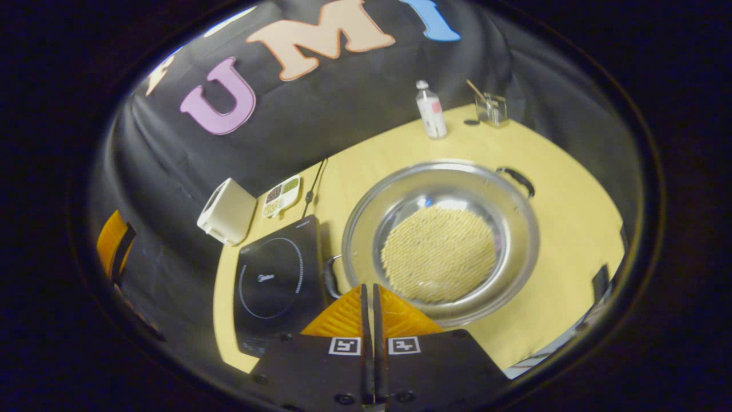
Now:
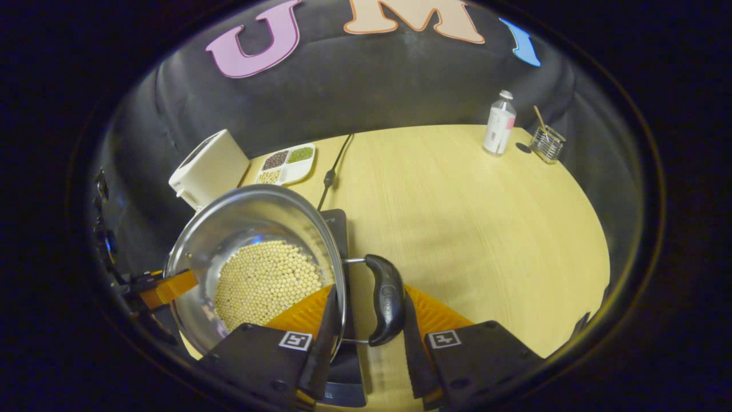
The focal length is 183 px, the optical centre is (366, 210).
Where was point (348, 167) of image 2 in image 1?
[324, 185]
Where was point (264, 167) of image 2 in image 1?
[267, 201]
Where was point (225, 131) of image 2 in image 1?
[230, 180]
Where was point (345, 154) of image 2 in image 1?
[321, 176]
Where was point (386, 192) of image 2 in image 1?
[350, 197]
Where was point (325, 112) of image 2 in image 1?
[298, 147]
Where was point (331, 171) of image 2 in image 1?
[310, 191]
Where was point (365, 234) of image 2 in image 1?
[337, 230]
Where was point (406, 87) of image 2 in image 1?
[349, 108]
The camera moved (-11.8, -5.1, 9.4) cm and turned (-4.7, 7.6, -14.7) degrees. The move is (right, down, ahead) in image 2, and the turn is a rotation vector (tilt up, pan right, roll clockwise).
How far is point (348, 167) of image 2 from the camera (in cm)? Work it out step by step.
In image 1: (324, 185)
Lens distortion: small
With the camera's turn undone = (324, 185) rotated by (4.7, -7.6, 14.7) degrees = (307, 155)
Shift in x = 307 - 348 = -41 px
Pixels from centre = 307 - 366 = -59 px
Depth = (focal length · move right - pixels from centre · move ahead) / shift = (183 · (-11.8) - (-59) · 9.4) / (-41) = (-2159.4 - (-554.6)) / (-41) = -1604.8 / (-41) = 39.1 cm
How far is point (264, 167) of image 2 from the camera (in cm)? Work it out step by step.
In image 1: (267, 201)
Lens distortion: too large to triangulate
Depth by eye ≈ 41.9 cm
